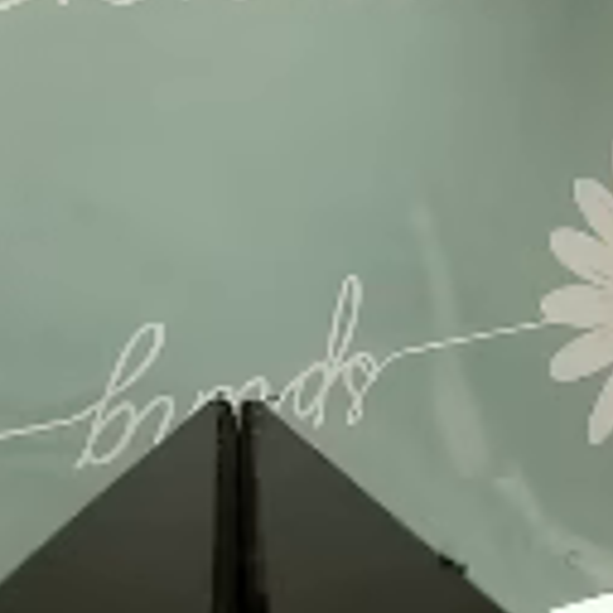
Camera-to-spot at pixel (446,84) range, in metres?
The spot at pixel (446,84) has a depth from the camera of 0.36 metres.
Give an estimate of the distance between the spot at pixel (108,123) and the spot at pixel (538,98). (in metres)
distance from the spot at pixel (108,123) to the spot at pixel (538,98) is roughly 0.15 metres
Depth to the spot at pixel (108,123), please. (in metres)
The spot at pixel (108,123) sits 0.31 metres from the camera.
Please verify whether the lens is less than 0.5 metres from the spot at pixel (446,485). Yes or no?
Yes
